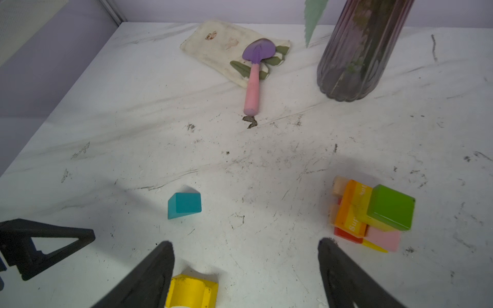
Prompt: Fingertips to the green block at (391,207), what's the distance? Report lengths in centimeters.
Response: 15.3

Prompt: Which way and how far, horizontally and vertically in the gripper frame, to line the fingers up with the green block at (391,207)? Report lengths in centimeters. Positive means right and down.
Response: (13.9, 3.0)

